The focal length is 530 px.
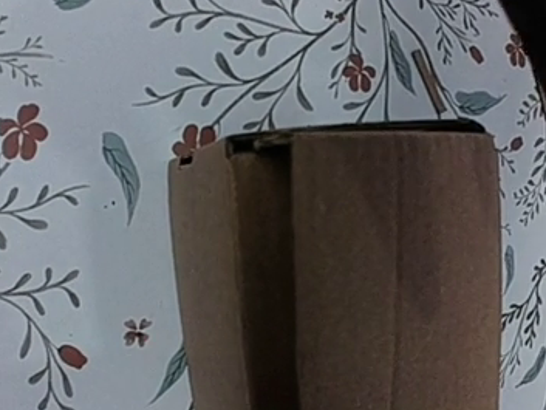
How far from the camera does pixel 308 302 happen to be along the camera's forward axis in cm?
8.7

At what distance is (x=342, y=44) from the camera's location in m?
0.21

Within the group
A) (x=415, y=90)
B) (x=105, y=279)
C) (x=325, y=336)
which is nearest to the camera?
(x=325, y=336)

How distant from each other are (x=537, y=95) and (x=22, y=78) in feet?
0.78

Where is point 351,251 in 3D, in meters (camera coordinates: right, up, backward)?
(0.013, -0.008, -0.088)

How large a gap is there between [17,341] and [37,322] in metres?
0.01

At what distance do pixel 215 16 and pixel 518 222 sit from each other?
0.17 meters

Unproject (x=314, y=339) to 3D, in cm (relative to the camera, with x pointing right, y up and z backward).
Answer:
(0.7, -2.3, -8.7)

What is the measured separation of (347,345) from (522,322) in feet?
0.66

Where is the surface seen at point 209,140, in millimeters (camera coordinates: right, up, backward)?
(-23, 23, -190)

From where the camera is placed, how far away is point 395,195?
92 millimetres

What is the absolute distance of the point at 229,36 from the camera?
7.53 inches

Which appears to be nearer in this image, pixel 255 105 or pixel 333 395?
pixel 333 395

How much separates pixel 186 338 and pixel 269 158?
108 mm

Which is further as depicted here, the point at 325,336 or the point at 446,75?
the point at 446,75

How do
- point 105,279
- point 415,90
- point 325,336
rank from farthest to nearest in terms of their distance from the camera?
point 415,90
point 105,279
point 325,336

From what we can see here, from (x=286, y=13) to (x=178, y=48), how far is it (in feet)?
0.15

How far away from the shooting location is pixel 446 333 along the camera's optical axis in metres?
0.10

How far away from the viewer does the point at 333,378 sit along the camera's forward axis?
88mm

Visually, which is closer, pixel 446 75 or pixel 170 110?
pixel 170 110

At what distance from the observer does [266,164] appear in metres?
0.09

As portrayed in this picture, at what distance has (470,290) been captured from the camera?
0.339 feet

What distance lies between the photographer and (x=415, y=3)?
218mm
